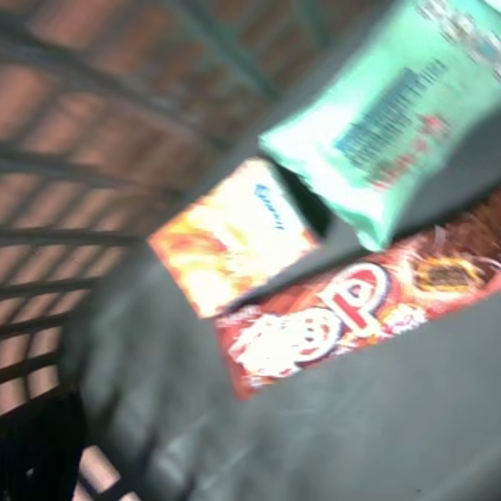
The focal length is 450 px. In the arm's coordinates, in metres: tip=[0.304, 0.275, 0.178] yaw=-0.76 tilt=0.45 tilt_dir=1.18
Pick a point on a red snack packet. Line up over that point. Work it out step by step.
Red snack packet: at (370, 299)
Going straight down, the gripper lands at: (341, 307)
Error right in the picture ≈ 0.014 m
Error up in the picture ≈ 0.004 m
Picture right, in the arm's axes = (cos(yaw), sin(yaw)) = (cos(-0.76), sin(-0.76)) = (0.725, -0.689)
Picture up, in the arm's axes = (-sin(yaw), cos(yaw)) = (0.689, 0.725)
Move = error right × picture right + error up × picture up = 0.014 × (0.725, -0.689) + 0.004 × (0.689, 0.725) = (0.013, -0.007) m
Goal = tip + move = (0.304, 0.275) + (0.013, -0.007) = (0.317, 0.268) m
Distance to move = √(0.013² + (-0.007)²) = 0.015 m
Lined up before moving (within 0.02 m)? 0.015 < 0.02, so yes
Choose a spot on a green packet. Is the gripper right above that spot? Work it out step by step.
Green packet: at (454, 56)
Going straight down, the gripper lands at: (341, 307)
Error right in the picture ≈ 0.050 m
Error up in the picture ≈ 0.116 m
Picture right, in the arm's axes = (cos(yaw), sin(yaw)) = (cos(-0.76), sin(-0.76)) = (0.725, -0.689)
Picture up, in the arm's axes = (-sin(yaw), cos(yaw)) = (0.689, 0.725)
Move = error right × picture right + error up × picture up = 0.050 × (0.725, -0.689) + 0.116 × (0.689, 0.725) = (0.116, 0.050) m
Goal = tip + move = (0.304, 0.275) + (0.116, 0.050) = (0.420, 0.325) m
Distance to move = √(0.116² + 0.050²) = 0.126 m
Lined up (within 0.02 m)? 0.126 ≥ 0.02, so no
